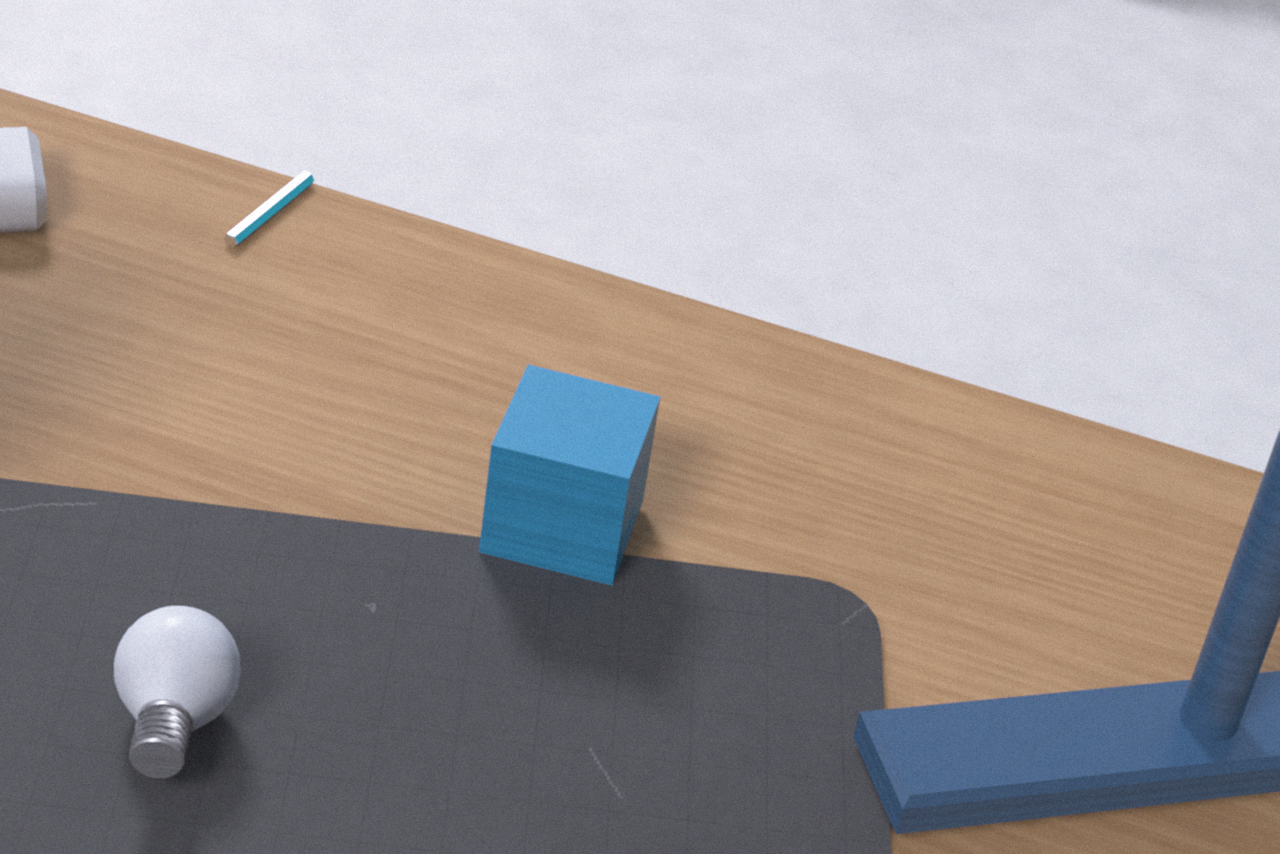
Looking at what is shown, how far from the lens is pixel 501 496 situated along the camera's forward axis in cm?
62.2

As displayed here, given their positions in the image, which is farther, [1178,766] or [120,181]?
[120,181]

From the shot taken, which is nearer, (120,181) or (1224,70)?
(120,181)

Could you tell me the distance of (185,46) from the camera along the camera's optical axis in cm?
201.3

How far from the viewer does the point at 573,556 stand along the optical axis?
62.8cm

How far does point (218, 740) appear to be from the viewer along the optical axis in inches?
22.61

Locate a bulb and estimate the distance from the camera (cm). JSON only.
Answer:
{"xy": [173, 682], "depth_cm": 55.6}

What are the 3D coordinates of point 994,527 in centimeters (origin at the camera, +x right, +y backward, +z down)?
(9.0, -66.9, 2.6)

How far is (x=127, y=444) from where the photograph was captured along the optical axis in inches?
25.64

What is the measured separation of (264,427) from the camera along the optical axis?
2.175ft

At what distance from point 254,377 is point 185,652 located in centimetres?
13.4

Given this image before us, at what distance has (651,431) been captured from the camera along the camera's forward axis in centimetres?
63.5

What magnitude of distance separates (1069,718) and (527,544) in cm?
13.4

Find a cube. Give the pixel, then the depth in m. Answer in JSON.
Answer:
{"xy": [568, 474], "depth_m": 0.613}

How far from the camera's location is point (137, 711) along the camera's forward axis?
55.8cm

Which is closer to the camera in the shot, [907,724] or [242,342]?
[907,724]

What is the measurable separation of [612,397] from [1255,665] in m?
0.163

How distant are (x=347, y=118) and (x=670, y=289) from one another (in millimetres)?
300

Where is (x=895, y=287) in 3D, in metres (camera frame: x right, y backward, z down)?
(0.183, -1.879, -0.100)
